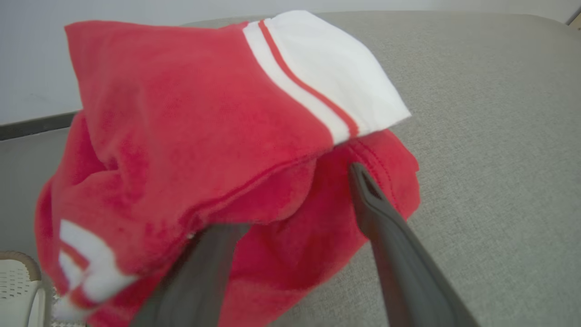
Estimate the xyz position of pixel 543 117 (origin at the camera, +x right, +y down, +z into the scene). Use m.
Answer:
(0.289, -0.073, 0.244)

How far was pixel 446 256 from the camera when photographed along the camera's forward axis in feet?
0.510

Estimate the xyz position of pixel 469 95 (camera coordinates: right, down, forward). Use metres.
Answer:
(0.203, -0.097, 0.250)

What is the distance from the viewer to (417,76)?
0.853 feet

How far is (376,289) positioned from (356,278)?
0.55 inches

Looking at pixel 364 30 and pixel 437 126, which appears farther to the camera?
pixel 364 30

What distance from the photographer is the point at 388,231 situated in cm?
7.4

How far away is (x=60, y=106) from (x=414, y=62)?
839 mm

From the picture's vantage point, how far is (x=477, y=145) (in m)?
0.209

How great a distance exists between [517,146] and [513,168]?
34mm

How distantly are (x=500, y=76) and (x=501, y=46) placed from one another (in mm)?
102

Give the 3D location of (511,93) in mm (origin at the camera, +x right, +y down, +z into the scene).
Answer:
(267, -106, 262)

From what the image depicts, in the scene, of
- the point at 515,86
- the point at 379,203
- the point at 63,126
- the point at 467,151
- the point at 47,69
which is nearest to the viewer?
the point at 379,203

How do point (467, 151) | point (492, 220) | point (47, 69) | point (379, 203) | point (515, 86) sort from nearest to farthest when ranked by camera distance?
1. point (379, 203)
2. point (492, 220)
3. point (467, 151)
4. point (515, 86)
5. point (47, 69)

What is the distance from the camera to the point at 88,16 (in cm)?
45.5

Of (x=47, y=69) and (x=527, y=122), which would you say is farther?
(x=47, y=69)

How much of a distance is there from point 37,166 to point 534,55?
110.8cm

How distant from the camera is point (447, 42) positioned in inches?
12.35

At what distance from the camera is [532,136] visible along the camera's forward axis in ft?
0.737

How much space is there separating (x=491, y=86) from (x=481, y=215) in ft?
0.644

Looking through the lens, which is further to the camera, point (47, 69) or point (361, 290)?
point (47, 69)

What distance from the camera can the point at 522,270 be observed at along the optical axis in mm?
150

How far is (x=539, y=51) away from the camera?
0.341 m
